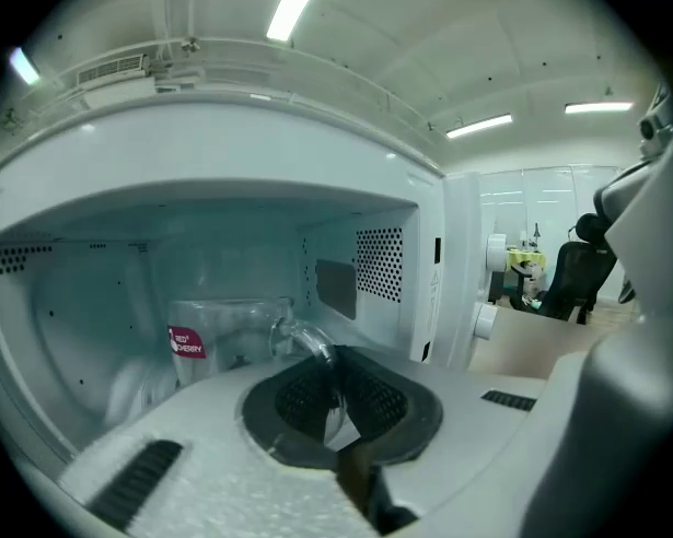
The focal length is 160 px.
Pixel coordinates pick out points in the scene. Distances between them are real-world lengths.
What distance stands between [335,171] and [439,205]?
0.10 m

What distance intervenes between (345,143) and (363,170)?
18mm

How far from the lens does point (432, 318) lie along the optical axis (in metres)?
0.14

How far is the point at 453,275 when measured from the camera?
0.13 m

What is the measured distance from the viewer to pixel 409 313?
0.434 ft

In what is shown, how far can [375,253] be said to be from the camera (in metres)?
0.15

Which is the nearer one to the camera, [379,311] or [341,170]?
[341,170]

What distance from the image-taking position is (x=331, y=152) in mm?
75

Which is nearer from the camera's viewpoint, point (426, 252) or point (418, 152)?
point (426, 252)

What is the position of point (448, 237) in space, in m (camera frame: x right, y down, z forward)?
(0.099, -0.027, 0.130)

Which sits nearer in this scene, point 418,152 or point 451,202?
point 451,202

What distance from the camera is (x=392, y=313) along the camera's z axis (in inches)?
5.69

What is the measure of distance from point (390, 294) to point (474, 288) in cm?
8.3

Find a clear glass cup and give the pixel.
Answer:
(220,343)

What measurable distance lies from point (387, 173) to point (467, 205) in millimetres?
82

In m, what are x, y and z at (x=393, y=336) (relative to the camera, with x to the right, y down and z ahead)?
(0.054, 0.064, 0.147)

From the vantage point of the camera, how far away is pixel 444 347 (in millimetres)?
148

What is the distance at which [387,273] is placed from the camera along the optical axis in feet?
0.47
